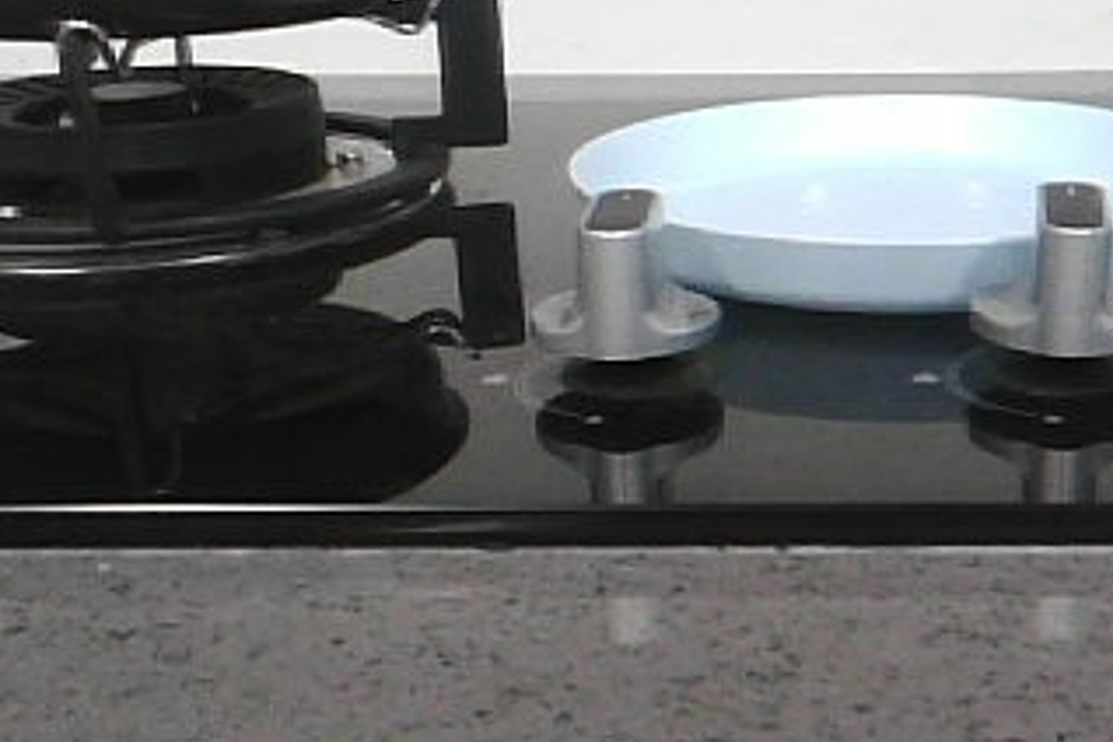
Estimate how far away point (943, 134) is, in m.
0.554
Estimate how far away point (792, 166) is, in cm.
55.3
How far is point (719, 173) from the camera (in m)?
0.540
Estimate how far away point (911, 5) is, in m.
0.775
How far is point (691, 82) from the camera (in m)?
0.790
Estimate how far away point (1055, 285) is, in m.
0.346
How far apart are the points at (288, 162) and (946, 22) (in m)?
0.367
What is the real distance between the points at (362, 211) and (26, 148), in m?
0.092
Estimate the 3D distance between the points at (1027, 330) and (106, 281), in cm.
25.4
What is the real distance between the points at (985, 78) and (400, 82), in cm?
26.9
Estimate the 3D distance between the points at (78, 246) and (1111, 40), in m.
0.483
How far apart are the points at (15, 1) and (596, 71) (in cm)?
37.2
